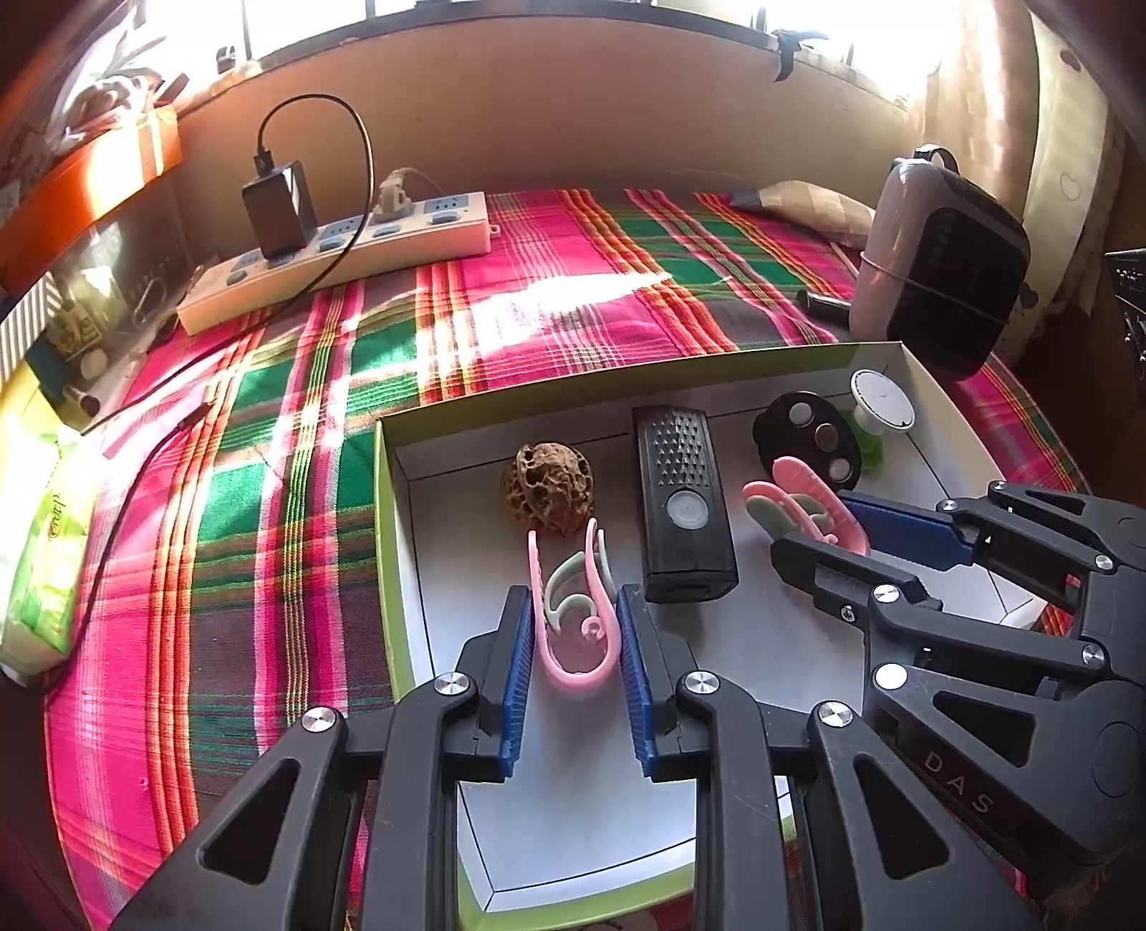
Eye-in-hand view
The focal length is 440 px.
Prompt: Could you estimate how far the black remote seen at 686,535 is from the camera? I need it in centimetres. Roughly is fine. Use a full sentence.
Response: Measured from the camera, the black remote seen at 686,535 is 12 centimetres away.

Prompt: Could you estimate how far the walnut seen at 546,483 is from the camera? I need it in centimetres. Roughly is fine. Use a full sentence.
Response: Measured from the camera, the walnut seen at 546,483 is 13 centimetres away.

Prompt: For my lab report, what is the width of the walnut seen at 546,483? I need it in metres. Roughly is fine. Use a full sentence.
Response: Edge to edge, the walnut seen at 546,483 spans 0.03 metres.

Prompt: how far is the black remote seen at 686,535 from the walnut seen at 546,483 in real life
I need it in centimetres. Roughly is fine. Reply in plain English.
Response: Straight-line distance, the walnut seen at 546,483 to the black remote seen at 686,535: 4 centimetres.

